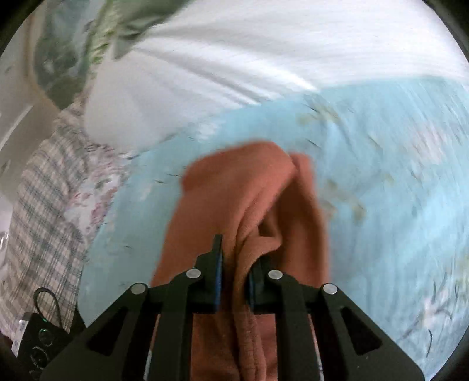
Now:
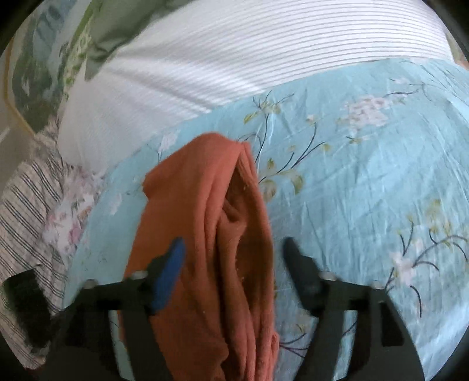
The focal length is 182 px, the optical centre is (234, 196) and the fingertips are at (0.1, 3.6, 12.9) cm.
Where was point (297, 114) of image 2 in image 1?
[357, 128]
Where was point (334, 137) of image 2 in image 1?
[395, 165]
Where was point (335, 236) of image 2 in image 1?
[382, 276]
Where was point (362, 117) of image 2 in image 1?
[422, 149]
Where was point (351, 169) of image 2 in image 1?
[408, 207]
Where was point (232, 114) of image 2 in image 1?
[282, 111]
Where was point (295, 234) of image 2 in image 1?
[346, 267]
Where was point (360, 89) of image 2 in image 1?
[421, 114]
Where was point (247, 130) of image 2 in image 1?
[301, 134]
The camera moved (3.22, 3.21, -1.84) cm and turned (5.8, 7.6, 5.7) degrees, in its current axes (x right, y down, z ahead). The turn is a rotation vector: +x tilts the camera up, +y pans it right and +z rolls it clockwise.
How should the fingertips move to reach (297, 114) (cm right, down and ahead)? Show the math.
Match in image 1: (357, 128)
Lens distortion: too large to triangulate
Depth by eye ≈ 21.8 cm
Right of the camera ≈ 8.5 cm
Down from the camera ≈ -11.2 cm
Offset = (right, down, depth) - fingertips = (8.5, -11.2, 21.8) - (0.1, 3.6, 12.9) = (8.4, -14.8, 8.9) cm
Between the fingers? no
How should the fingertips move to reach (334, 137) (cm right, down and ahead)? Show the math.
Match in image 1: (395, 165)
Lens distortion: too large to triangulate
Depth by eye ≈ 16.7 cm
Right of the camera ≈ 10.7 cm
Down from the camera ≈ -6.4 cm
Offset = (right, down, depth) - fingertips = (10.7, -6.4, 16.7) - (0.1, 3.6, 12.9) = (10.6, -10.0, 3.8) cm
Between the fingers? no
